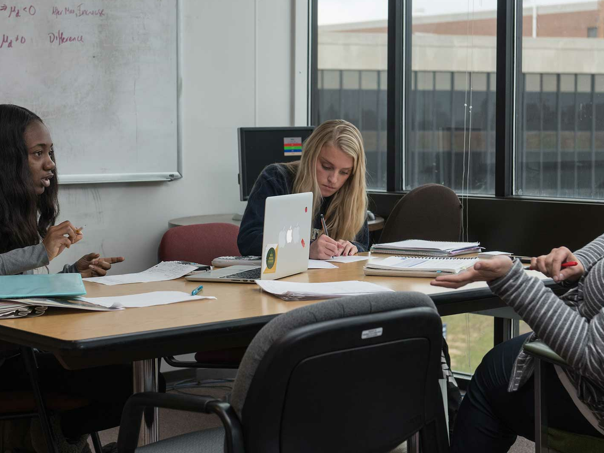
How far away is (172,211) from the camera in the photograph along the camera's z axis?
13.1ft

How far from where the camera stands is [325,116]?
452 cm

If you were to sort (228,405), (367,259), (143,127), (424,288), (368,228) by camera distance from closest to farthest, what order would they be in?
(228,405)
(424,288)
(367,259)
(368,228)
(143,127)

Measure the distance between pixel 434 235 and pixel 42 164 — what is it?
167cm

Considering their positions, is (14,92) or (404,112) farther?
(404,112)

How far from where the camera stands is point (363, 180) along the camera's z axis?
2929mm

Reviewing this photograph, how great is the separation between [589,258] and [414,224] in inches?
52.4

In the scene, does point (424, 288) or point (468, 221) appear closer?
point (424, 288)

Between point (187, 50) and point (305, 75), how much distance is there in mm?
827

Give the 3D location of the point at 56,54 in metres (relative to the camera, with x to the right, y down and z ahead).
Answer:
(-1.14, -0.80, 3.47)

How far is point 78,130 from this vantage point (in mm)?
3564

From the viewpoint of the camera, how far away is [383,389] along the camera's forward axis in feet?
4.22

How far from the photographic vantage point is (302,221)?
7.12ft

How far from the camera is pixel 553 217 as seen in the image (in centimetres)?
333

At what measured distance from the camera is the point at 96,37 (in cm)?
361

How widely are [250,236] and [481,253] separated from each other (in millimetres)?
845

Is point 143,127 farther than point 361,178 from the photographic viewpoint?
Yes

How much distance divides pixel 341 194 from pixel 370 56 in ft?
5.38

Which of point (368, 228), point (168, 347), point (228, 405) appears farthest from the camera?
point (368, 228)

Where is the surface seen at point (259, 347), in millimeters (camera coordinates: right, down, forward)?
(-66, 192, 1173)

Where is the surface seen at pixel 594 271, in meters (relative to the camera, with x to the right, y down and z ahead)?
(0.67, 0.10, 1.67)

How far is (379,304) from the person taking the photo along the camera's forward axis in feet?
4.09

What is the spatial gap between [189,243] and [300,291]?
60.8 inches
